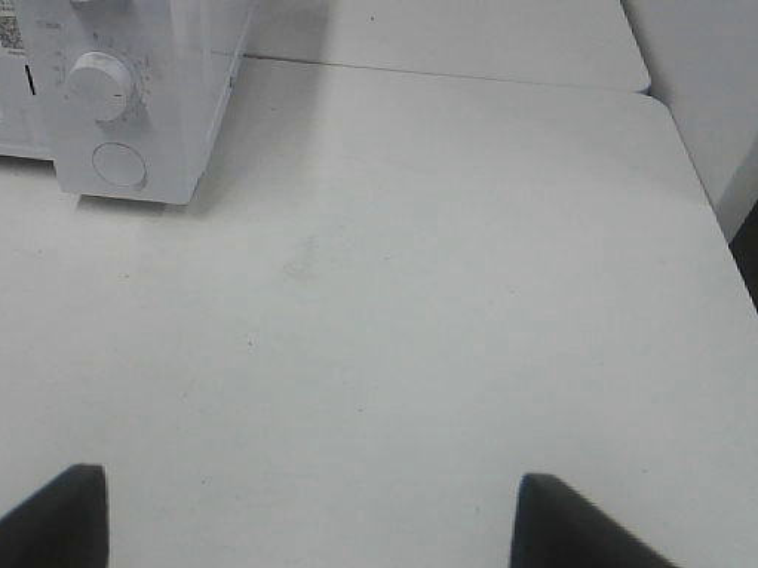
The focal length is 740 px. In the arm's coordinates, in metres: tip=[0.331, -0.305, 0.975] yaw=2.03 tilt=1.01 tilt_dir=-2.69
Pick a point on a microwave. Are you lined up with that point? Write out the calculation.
Microwave: at (134, 104)
Where the gripper would land, going straight down: below the picture
Offset right in the picture ≈ -0.105 m
Offset up in the picture ≈ 0.349 m
Picture right, in the arm's axes = (cos(yaw), sin(yaw)) = (cos(2.03), sin(2.03)) = (-0.443, 0.896)
Picture up, in the arm's axes = (-sin(yaw), cos(yaw)) = (-0.896, -0.443)
Move = offset right × picture right + offset up × picture up = -0.105 × (-0.443, 0.896) + 0.349 × (-0.896, -0.443) = (-0.266, -0.249) m
New position = tip + move = (0.331, -0.305) + (-0.266, -0.249) = (0.065, -0.554) m
Length of the move = √((-0.266)² + (-0.249)²) = 0.364 m
Lined up (within 0.02 m)? 0.364 ≥ 0.02, so no
